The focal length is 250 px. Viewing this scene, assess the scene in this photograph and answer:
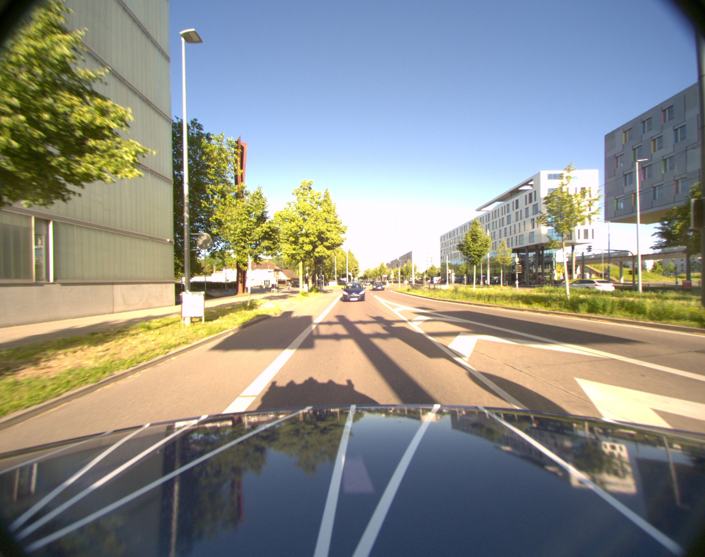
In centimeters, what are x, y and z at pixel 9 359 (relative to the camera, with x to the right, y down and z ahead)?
(-727, 164, 522)

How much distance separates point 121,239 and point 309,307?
10.0 metres

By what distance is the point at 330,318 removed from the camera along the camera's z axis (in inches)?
452

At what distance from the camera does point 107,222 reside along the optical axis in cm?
1090

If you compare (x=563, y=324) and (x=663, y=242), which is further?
(x=663, y=242)

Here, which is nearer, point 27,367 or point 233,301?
point 27,367

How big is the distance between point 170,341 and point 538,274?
80.1 m

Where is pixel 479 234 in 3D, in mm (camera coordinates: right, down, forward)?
(10793, -4031, 21273)

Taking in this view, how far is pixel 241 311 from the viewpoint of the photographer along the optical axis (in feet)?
45.3

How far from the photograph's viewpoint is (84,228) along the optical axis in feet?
32.4

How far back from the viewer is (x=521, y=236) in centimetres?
6986

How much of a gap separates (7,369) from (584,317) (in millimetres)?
15028

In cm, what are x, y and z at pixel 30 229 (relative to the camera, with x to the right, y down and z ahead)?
(-1078, -173, 824)

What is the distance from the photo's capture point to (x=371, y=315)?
38.9ft

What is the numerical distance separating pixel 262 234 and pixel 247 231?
740 millimetres

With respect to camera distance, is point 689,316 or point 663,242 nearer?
point 689,316

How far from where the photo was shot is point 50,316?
876 cm

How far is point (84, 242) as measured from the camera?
10.0m

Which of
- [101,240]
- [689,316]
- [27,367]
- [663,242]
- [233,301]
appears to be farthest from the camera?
[663,242]

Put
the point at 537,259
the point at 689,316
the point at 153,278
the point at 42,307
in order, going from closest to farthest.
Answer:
the point at 689,316 < the point at 42,307 < the point at 153,278 < the point at 537,259

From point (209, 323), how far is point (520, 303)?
14212mm

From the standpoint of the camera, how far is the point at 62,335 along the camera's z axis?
24.3ft

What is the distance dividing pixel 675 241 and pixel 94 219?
4714 centimetres
